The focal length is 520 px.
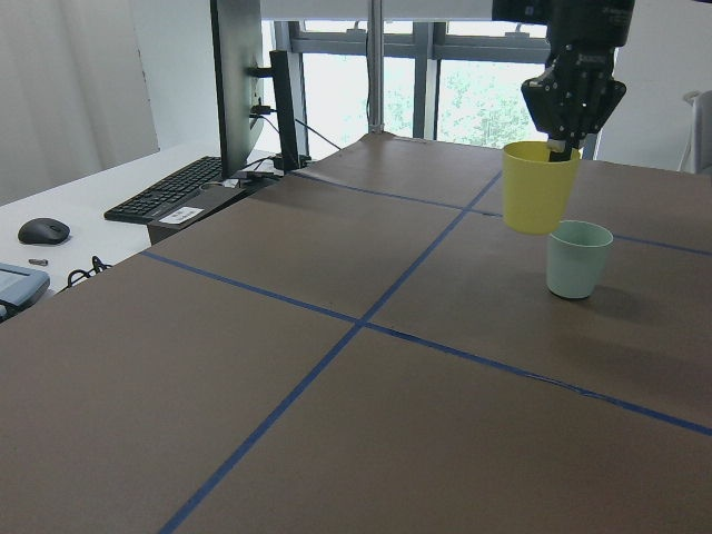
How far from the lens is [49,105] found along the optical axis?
232.4 centimetres

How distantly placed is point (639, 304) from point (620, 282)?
5.4 centimetres

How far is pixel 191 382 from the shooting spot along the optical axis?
54.9 centimetres

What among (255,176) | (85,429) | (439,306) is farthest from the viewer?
(255,176)

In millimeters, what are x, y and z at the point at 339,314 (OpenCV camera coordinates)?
(-20, 57, 654)

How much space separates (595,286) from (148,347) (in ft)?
1.90

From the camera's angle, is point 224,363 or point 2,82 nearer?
point 224,363

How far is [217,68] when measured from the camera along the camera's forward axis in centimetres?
91.6

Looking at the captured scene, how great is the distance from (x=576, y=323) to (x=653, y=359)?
9.1cm

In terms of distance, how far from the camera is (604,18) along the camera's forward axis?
454 mm

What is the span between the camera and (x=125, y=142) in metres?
2.37

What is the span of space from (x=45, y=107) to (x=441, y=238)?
226.4 centimetres

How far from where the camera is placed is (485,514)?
40.8 cm

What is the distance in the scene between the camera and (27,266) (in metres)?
0.98

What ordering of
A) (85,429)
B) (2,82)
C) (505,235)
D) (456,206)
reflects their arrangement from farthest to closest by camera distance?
(2,82)
(456,206)
(505,235)
(85,429)

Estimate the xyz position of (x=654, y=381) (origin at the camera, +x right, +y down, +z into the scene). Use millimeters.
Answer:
(311, 116, 536)

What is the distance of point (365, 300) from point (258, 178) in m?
0.68

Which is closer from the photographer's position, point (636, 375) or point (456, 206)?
point (636, 375)

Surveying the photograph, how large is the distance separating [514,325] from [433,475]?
0.25 metres

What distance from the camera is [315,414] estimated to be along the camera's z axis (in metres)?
0.51

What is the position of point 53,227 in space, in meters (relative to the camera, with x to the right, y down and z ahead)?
(-0.632, -0.087, 1.079)

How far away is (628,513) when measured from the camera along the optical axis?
406 millimetres

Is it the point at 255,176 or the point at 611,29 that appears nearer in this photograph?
the point at 611,29
